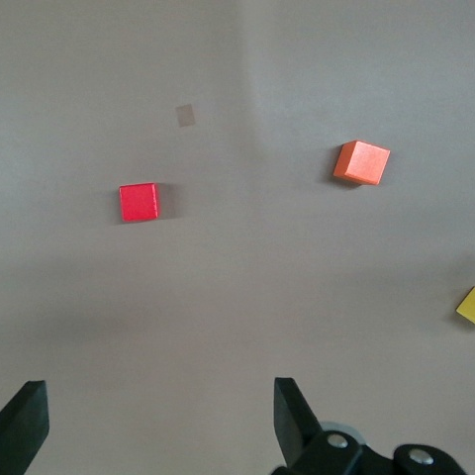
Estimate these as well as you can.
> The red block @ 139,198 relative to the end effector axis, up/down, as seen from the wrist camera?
up by 0.090 m
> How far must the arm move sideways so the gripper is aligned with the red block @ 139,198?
left by 0.057 m
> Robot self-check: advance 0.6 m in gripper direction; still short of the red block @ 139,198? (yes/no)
no
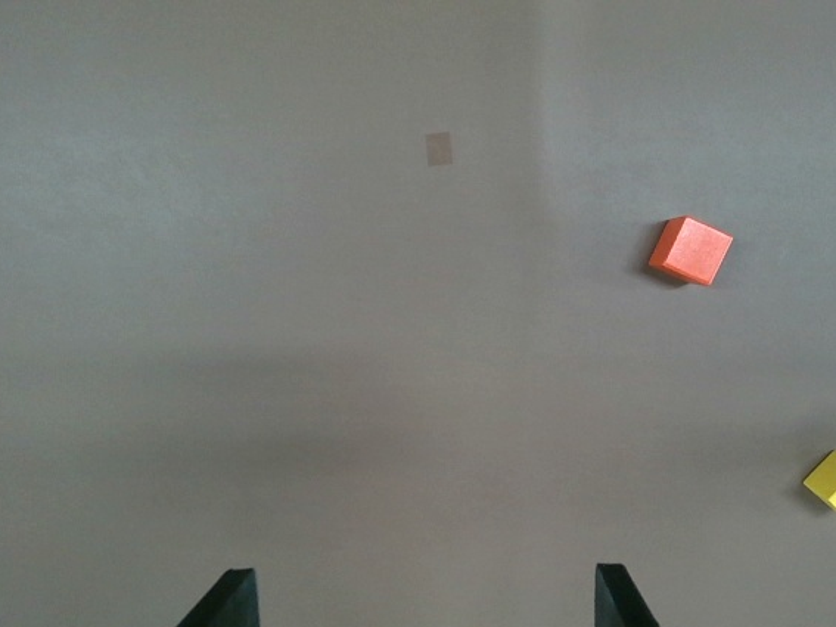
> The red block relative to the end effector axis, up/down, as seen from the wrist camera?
up by 0.134 m
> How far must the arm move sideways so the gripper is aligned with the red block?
right by 0.216 m
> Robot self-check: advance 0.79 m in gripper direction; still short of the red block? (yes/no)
no
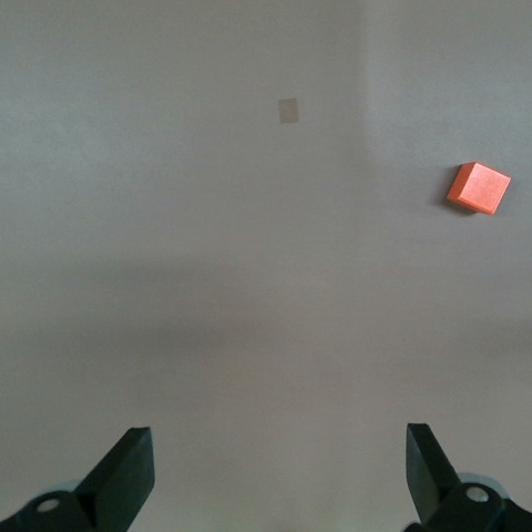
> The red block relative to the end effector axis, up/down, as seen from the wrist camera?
up by 0.134 m
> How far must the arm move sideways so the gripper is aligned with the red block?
right by 0.215 m
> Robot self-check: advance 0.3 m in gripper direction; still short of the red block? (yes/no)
yes
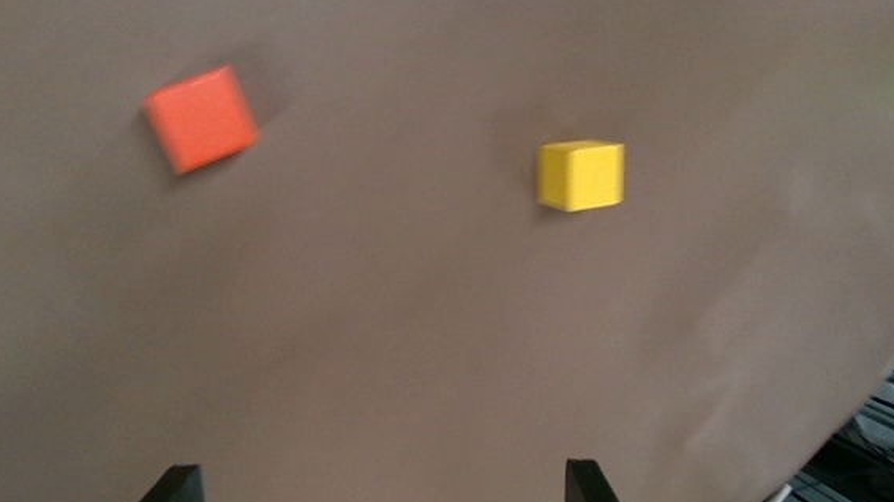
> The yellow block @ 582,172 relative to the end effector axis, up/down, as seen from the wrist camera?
up by 0.089 m
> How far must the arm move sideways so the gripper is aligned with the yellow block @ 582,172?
right by 0.136 m
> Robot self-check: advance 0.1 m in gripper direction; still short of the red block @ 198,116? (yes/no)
yes
